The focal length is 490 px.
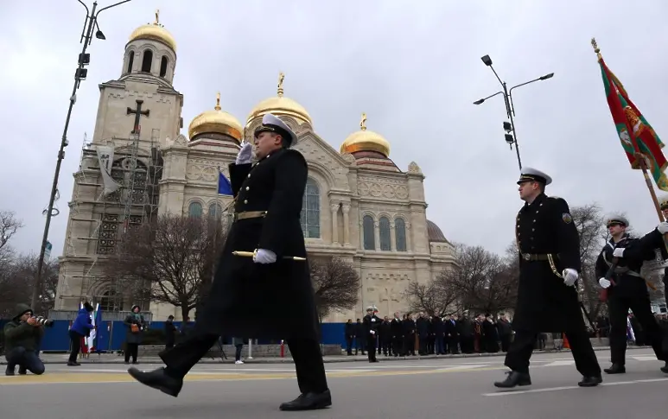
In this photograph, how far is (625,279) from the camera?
603cm

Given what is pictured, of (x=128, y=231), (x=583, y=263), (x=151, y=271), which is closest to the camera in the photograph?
(x=151, y=271)

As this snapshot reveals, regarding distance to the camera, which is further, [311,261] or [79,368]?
[311,261]

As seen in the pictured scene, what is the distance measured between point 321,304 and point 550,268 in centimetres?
2403

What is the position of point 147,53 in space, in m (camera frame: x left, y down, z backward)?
(18.68, -15.57, -48.78)

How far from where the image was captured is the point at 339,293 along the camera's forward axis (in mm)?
28828

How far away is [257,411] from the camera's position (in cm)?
290

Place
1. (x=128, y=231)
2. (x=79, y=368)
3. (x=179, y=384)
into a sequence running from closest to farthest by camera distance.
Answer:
(x=179, y=384)
(x=79, y=368)
(x=128, y=231)

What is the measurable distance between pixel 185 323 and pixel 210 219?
8.69 meters

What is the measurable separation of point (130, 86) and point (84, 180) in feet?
34.4

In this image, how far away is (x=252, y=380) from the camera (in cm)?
531

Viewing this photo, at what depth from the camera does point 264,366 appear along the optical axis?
1100 cm

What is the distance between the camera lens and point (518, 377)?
439 centimetres

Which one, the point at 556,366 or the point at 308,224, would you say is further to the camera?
the point at 308,224

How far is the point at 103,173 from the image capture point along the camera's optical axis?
123 ft

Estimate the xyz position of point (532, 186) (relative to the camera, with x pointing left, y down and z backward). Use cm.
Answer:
(-208, -24, -511)

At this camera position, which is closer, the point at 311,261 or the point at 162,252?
the point at 162,252

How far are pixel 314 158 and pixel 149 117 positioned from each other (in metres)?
15.9

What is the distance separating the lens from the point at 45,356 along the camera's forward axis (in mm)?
19203

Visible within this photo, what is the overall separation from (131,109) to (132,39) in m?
9.83

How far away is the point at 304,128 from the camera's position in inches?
1751

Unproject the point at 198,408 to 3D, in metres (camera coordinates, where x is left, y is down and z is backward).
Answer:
(0.84, 1.23, -3.02)

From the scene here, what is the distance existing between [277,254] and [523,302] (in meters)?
2.76
